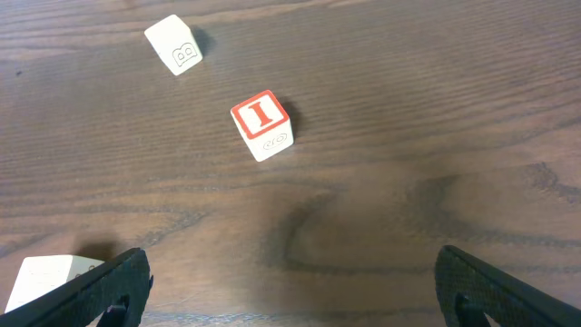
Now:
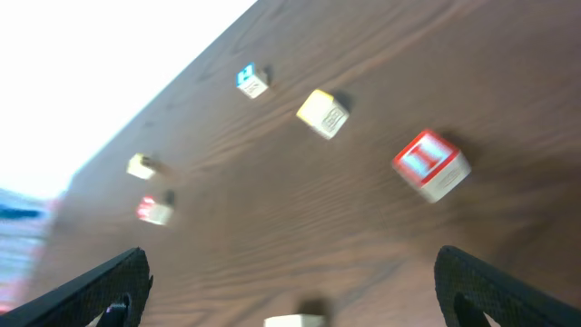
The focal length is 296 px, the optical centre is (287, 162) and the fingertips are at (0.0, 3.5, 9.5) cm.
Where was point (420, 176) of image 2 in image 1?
[251, 130]
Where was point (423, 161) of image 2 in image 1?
[257, 117]
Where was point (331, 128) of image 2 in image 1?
[181, 63]
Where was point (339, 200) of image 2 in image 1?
[165, 140]
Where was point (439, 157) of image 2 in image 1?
[272, 118]
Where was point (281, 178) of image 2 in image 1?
[103, 101]
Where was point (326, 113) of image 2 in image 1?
[177, 45]
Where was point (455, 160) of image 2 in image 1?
[284, 125]
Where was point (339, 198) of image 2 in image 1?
[165, 138]
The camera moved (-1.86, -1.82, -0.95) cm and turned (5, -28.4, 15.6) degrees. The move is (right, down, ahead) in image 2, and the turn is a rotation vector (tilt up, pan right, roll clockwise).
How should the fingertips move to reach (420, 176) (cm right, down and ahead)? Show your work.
Match in image 1: (251, 130)
Lens distortion: small
Corrected for the turn = (251, 130) rotated by (-5, 28.4, -15.6) degrees = (397, 145)
Parallax in y = 145 - 176 = -31 px
Pixels from centre = 145 - 162 = -17 px
Depth = (focal length * move down - pixels from centre * move ahead) / parallax = (296 * (-1.82) - (-17) * (-0.95)) / (-31) = (-538.72 - 16.15) / (-31) = -554.87 / (-31) = 17.9 cm
Right of the camera = (x - centre x) * depth / focal length = (420 - 287) * 17.9 / 296 = 8.0 cm
Down from the camera = (y - centre y) * depth / focal length = (176 - 162) * 17.9 / 296 = 0.8 cm
From the fingertips = (right, down, depth) - fingertips = (8.0, 0.8, 17.9) - (0.0, 3.5, 9.5) = (8.0, -2.7, 8.4) cm
Would closing now pinch that exact spot? no
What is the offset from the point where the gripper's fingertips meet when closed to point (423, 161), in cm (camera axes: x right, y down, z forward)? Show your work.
Match in image 1: (257, 117)
Lens distortion: small
Corrected for the turn = (257, 117) rotated by (-5, 28.4, -15.6) degrees = (399, 130)
Parallax in y = 130 - 161 = -31 px
Pixels from centre = 130 - 162 = -32 px
Depth = (focal length * move down - pixels from centre * move ahead) / parallax = (296 * (-1.82) - (-32) * (-0.95)) / (-31) = (-538.72 - 30.4) / (-31) = -569.12 / (-31) = 18.4 cm
Right of the camera = (x - centre x) * depth / focal length = (423 - 287) * 18.4 / 296 = 8.5 cm
Down from the camera = (y - centre y) * depth / focal length = (161 - 162) * 18.4 / 296 = -0.1 cm
From the fingertips = (right, down, depth) - fingertips = (8.5, -0.1, 18.4) - (0.0, 3.5, 9.5) = (8.5, -3.6, 8.9) cm
Would closing now pinch that exact spot? no
